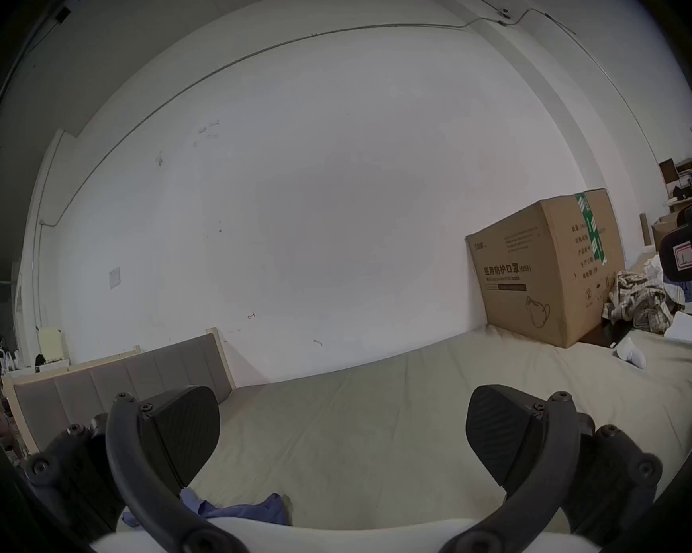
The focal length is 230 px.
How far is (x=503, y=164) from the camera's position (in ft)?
3.601

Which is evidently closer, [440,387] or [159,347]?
[440,387]

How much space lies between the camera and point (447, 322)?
111.0 cm

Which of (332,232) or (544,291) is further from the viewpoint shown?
(332,232)

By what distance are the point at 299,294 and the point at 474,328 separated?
97.4 centimetres

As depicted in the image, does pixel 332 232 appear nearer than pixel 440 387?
No

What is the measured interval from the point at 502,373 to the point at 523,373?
69 millimetres

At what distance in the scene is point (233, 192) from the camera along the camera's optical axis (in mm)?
1236

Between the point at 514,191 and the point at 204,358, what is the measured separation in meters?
2.034

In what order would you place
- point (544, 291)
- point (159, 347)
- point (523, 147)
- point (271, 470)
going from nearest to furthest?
point (271, 470)
point (544, 291)
point (523, 147)
point (159, 347)

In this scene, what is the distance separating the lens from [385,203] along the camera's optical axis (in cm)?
115.8

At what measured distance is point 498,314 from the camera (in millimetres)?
953

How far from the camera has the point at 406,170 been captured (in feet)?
3.785

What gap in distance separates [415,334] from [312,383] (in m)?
0.573

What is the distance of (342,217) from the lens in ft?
3.848

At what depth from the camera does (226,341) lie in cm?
119.5

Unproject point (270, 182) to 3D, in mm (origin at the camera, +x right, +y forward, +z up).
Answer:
(-448, 1218, 562)

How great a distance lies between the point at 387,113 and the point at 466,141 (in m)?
0.529

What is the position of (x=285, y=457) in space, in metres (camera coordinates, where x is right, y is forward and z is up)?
(-0.158, 0.457, -0.478)

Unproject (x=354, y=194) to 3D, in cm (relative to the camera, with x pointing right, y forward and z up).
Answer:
(4.8, 117.3, 44.4)

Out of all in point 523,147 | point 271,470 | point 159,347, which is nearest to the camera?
point 271,470

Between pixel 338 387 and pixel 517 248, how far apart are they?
0.922 meters

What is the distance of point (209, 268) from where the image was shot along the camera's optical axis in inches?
48.22
